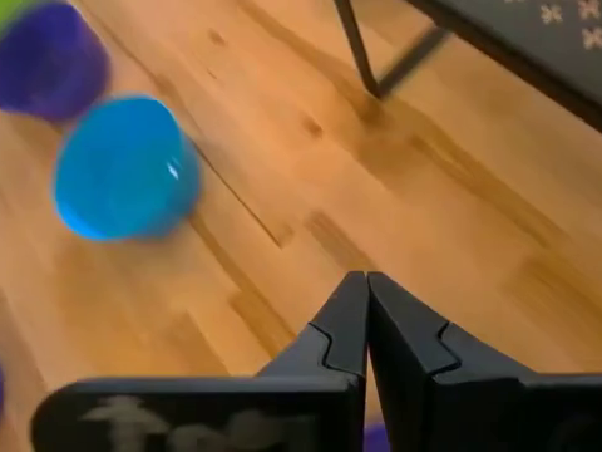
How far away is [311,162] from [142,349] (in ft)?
0.645

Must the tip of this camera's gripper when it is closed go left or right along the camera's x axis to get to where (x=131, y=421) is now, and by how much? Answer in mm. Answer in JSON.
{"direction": "left", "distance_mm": 34}

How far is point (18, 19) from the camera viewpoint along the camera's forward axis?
0.419m

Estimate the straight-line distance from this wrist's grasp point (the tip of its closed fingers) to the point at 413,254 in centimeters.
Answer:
17.4

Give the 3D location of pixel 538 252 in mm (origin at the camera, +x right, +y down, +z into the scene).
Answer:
(150, 17, 245)

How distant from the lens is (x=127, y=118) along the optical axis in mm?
356

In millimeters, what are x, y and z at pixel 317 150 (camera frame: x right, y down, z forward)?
(14, -59, 319)

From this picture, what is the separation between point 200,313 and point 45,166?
0.772ft

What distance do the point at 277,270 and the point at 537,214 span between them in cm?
18.2

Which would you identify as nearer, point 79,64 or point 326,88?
point 326,88

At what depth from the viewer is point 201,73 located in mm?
380

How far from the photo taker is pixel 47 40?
1.448 feet

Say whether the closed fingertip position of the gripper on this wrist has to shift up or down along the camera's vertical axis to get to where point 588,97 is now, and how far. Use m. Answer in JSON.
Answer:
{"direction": "up", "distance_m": 0.058}

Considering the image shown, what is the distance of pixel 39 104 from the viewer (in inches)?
15.02

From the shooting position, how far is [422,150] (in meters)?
0.289

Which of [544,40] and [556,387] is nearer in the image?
[556,387]

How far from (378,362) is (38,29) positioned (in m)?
0.498

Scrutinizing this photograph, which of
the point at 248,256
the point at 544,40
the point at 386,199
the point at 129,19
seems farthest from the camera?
the point at 129,19

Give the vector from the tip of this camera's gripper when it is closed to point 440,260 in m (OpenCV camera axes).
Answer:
(0.073, 0.005, 0.157)

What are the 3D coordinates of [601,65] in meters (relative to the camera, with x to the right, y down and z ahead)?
(0.094, -0.050, 0.118)

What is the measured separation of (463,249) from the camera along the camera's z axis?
0.859 ft

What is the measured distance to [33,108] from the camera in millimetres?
386

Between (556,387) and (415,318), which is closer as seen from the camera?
(556,387)

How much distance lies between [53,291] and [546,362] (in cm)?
39.1

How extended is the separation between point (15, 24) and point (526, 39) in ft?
1.566

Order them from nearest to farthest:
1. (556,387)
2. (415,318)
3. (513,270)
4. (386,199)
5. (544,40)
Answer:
(556,387) → (415,318) → (544,40) → (513,270) → (386,199)

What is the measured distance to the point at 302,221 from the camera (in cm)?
30.8
